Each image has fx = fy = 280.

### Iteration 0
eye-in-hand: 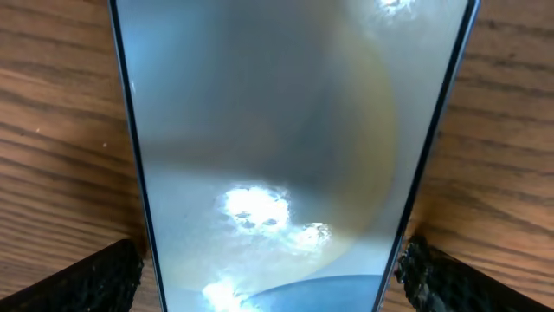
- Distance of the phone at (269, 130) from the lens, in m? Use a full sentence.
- Looking through the camera, the phone at (269, 130) is about 0.076 m away.

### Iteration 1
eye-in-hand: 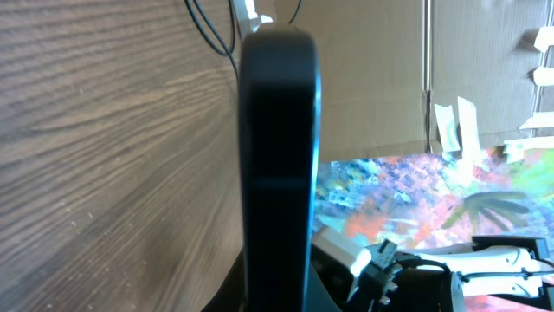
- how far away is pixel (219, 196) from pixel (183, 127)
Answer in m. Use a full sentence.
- The direct distance between pixel (183, 127) and pixel (219, 196) works out to 0.113 m.
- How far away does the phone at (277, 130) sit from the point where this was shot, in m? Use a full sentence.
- In camera coordinates, the phone at (277, 130) has a depth of 0.048 m.
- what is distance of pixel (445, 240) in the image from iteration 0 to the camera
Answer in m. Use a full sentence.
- Relative to the camera, pixel (445, 240) in the image from iteration 0 sits at a depth of 0.092 m.
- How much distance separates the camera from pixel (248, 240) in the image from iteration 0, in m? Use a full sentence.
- Pixel (248, 240) in the image from iteration 0 sits 0.092 m from the camera.
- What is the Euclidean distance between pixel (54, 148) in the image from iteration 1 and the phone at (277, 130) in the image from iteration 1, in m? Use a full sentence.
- The distance from pixel (54, 148) in the image from iteration 1 to the phone at (277, 130) in the image from iteration 1 is 0.191 m.
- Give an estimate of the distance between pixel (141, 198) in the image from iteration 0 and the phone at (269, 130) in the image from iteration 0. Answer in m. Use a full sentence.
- A straight line from pixel (141, 198) in the image from iteration 0 to the phone at (269, 130) in the image from iteration 0 would be 0.047 m long.
